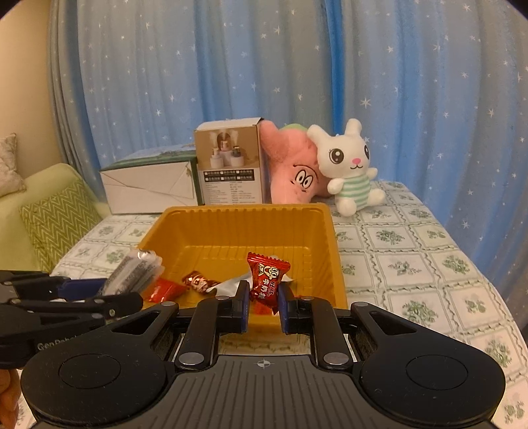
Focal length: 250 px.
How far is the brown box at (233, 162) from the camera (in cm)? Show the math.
True size ≈ 14.3 cm
Edge pixels: (197, 166), (265, 159)
Apparent size = √((265 − 197)² + (166 − 159)²) = 68 px
Distance = focal length × true size ÷ apparent size = 250 × 14.3 ÷ 68 = 52.6 cm
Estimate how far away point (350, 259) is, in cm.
36.3
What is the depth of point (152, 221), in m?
0.525
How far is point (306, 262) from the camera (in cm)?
36.5
